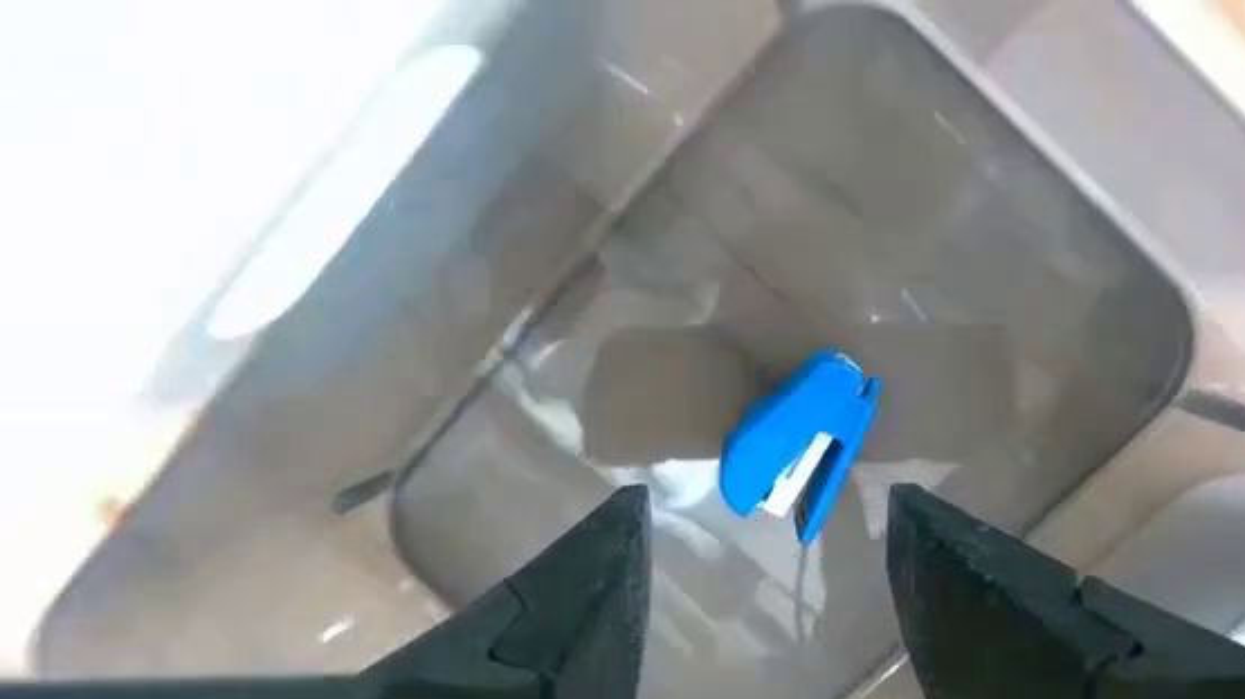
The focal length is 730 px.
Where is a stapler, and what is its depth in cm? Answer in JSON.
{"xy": [792, 448], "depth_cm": 15.8}
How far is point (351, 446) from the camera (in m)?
0.185
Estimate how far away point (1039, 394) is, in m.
0.167
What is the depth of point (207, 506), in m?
0.192
